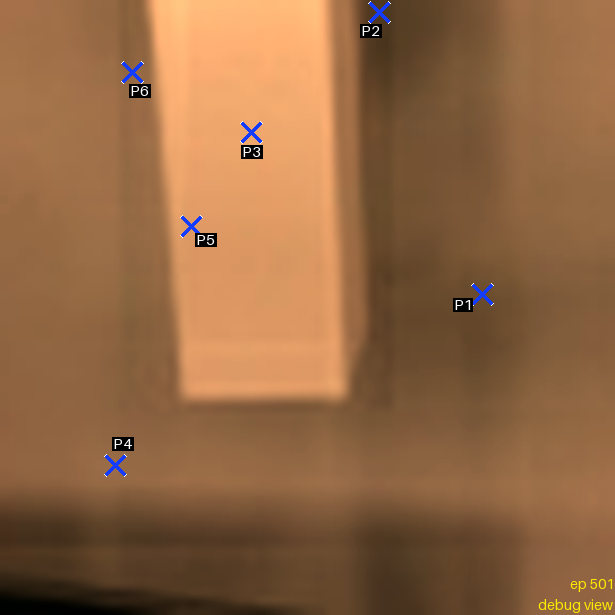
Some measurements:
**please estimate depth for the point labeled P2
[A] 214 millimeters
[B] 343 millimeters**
A

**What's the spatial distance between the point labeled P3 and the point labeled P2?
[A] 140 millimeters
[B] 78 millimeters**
B

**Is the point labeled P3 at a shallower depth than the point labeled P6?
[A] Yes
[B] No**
A

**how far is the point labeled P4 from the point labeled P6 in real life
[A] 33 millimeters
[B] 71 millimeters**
B

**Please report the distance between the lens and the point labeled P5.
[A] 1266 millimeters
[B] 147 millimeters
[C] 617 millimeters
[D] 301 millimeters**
B

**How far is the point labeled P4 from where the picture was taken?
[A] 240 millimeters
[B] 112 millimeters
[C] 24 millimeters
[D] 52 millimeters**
A

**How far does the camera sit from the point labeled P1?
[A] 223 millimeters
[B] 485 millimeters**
A

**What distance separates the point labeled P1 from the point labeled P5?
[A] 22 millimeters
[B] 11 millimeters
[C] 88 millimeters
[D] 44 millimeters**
C

